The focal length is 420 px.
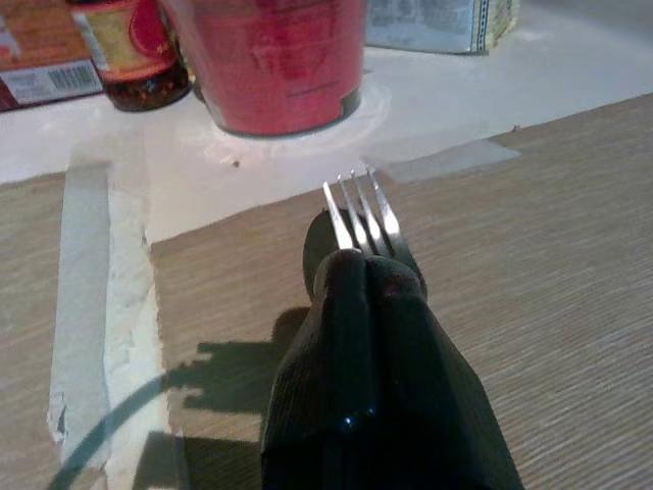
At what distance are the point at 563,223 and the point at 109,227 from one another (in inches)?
8.40

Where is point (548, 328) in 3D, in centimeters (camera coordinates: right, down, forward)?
(7.6, 2.9, 14.0)

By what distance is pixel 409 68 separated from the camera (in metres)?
0.309

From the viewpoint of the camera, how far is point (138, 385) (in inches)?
5.61

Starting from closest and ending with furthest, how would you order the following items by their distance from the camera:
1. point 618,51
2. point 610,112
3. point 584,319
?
1. point 584,319
2. point 610,112
3. point 618,51

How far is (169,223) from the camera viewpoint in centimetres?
20.7

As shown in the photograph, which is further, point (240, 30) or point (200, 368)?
point (240, 30)

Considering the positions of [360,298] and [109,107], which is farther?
[109,107]

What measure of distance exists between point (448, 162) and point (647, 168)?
9.1 cm

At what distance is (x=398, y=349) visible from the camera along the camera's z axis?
65mm

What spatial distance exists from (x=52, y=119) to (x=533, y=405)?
36.2cm

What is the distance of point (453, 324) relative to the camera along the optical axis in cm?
14.5

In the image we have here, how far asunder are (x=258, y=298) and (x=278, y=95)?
125 millimetres

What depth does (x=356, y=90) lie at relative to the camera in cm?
26.0

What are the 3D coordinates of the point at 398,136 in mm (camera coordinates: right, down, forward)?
(42, -64, 243)

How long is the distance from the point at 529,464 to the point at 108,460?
4.85 inches

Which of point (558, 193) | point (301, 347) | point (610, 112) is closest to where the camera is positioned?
point (301, 347)

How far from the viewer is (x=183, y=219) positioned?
0.207m

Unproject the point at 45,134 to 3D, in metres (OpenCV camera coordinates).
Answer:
(-0.204, -0.080, 0.297)

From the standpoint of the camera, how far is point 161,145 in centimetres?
26.7

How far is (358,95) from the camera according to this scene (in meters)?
0.268

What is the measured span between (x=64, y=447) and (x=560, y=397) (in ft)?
0.508

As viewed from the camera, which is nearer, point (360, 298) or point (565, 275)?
point (360, 298)
